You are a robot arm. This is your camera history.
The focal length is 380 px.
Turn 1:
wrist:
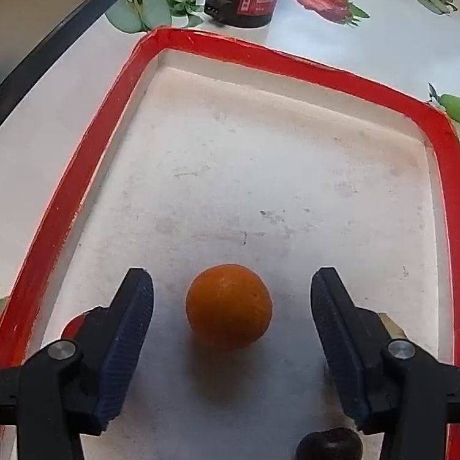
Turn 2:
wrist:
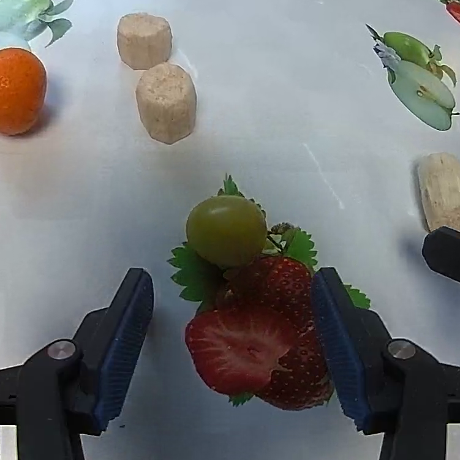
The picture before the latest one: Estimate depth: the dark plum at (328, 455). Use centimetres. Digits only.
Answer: 11.4
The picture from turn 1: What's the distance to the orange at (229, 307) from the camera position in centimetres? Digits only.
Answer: 13.4
